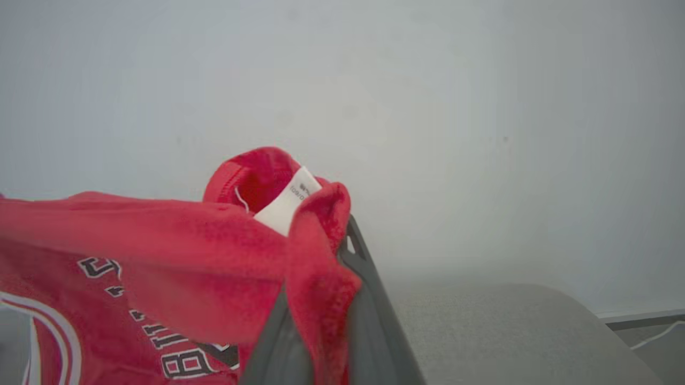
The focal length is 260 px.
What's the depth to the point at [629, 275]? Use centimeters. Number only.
54

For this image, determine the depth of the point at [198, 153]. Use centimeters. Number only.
46

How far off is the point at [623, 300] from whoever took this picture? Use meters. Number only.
0.58

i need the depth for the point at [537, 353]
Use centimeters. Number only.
28

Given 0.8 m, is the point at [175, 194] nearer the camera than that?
Yes

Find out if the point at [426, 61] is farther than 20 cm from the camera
Yes

